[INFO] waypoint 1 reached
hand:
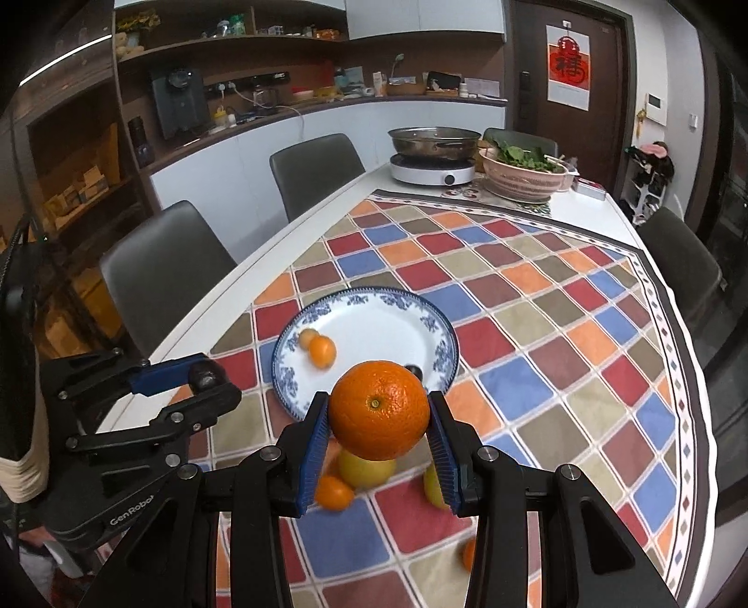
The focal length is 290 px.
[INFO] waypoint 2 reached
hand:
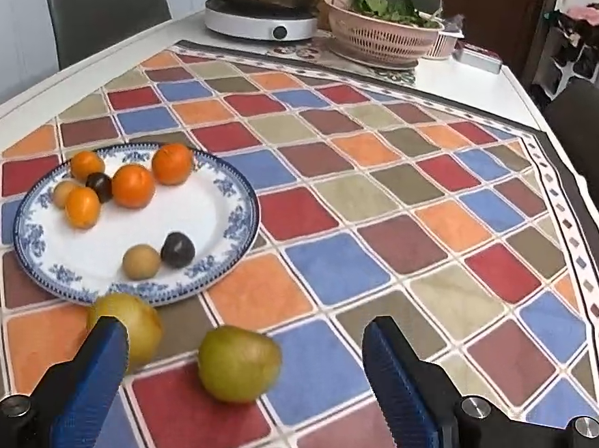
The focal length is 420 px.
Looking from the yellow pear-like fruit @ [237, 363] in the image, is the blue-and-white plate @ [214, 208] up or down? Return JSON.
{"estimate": "up"}

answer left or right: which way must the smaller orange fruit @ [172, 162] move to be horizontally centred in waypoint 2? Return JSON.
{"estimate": "right"}

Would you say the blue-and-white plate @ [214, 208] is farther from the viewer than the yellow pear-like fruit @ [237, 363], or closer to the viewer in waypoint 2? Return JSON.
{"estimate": "farther"}

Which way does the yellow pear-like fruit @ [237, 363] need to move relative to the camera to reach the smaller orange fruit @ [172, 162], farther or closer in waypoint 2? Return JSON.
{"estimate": "farther"}

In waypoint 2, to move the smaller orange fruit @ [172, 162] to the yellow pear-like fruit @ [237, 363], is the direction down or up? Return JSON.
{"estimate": "down"}

